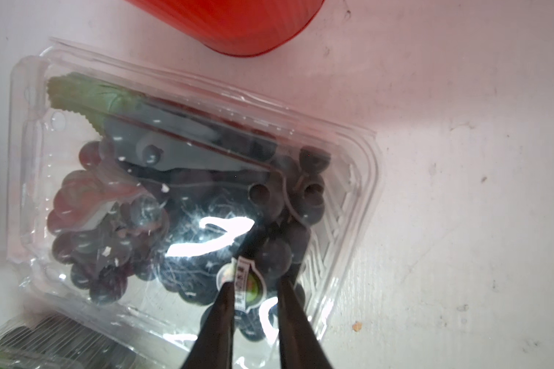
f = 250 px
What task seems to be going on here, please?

Possibly picking up a fruit container

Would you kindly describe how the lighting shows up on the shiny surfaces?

The light leaves bright white glare on the clear plastic, while the rest of the scene is softly lit.

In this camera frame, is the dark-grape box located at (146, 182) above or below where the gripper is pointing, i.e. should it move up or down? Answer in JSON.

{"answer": "up"}

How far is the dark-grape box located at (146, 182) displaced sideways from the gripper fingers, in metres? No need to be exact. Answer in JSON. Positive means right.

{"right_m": -0.05}

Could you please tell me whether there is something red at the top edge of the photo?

Yes, part of a red object is visible at the top edge.

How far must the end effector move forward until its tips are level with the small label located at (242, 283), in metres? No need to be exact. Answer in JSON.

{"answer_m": 0.01}

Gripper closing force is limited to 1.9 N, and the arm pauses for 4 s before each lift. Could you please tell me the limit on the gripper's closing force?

1.9 N

